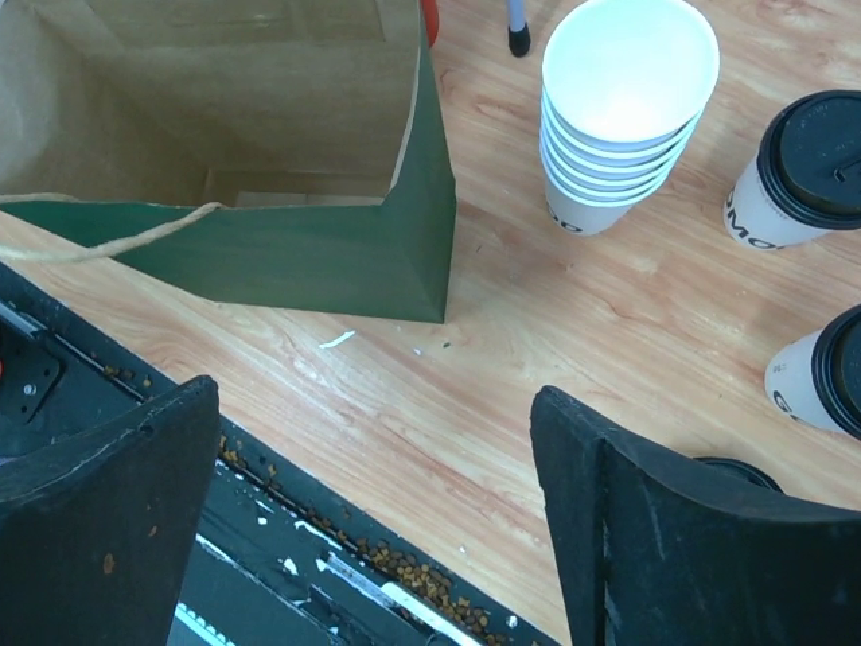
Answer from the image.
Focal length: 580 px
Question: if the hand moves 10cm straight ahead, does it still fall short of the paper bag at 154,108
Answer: Yes.

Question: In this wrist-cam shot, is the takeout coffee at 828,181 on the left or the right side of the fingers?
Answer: Right.

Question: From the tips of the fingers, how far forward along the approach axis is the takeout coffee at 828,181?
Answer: Roughly 20.8cm.

